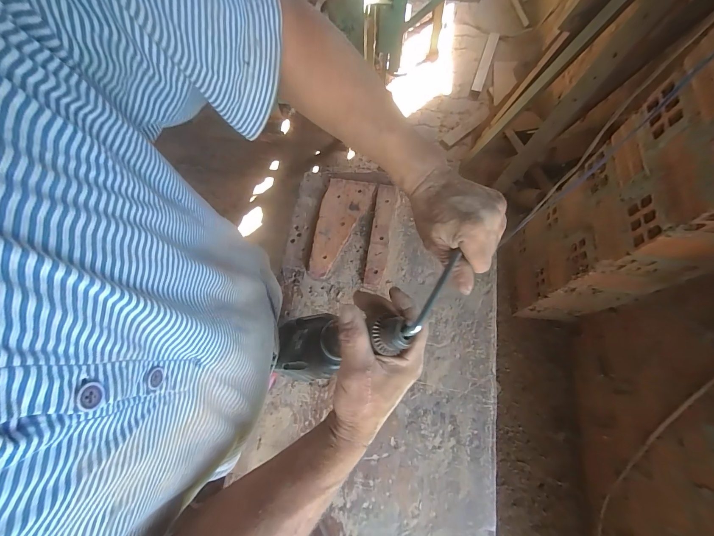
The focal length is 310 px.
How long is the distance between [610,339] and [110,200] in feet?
4.422

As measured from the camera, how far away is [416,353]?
0.301m

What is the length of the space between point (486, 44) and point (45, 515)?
238.0cm

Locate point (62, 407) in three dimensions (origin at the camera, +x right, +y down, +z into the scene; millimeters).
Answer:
(-149, 71, 157)

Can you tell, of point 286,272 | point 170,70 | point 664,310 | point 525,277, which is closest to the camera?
point 170,70

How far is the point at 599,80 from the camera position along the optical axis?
90.5 cm

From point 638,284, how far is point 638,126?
0.432 metres

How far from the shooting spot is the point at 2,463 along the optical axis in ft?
0.447

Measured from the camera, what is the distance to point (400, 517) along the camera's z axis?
53.4cm

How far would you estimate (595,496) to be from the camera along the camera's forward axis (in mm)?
1055

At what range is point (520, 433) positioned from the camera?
117.1 centimetres

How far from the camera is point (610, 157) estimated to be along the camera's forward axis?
832 mm

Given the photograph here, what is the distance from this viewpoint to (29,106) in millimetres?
153

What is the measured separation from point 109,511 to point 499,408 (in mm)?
1296

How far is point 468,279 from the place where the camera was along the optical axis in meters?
0.319

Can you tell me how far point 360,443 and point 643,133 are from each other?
941 mm

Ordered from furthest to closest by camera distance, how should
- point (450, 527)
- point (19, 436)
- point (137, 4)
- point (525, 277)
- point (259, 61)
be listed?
1. point (525, 277)
2. point (450, 527)
3. point (259, 61)
4. point (137, 4)
5. point (19, 436)

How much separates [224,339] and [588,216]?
1.027 m

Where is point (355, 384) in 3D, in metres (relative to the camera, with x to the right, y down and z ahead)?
(-0.002, 0.106, 0.282)

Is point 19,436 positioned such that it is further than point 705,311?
No

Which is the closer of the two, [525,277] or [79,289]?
[79,289]

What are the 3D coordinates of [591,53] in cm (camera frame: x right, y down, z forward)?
(101.5, -92.8, 133.9)

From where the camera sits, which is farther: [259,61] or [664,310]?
[664,310]
